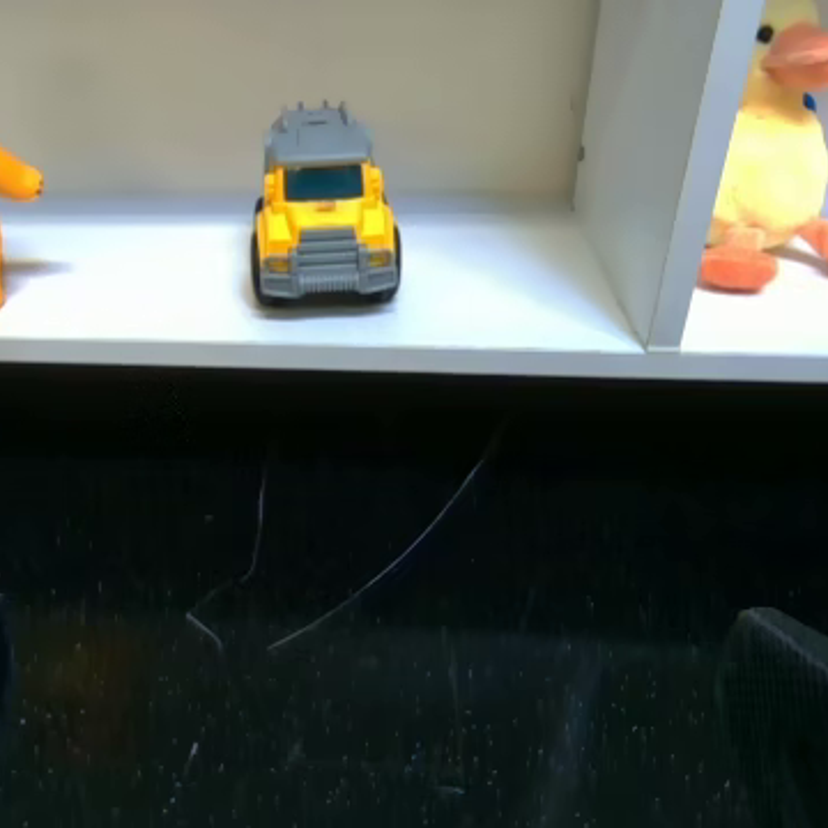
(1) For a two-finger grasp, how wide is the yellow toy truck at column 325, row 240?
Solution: ~5.6 cm.
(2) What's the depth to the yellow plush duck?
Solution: ~32.3 cm.
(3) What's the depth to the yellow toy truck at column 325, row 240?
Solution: ~29.5 cm.
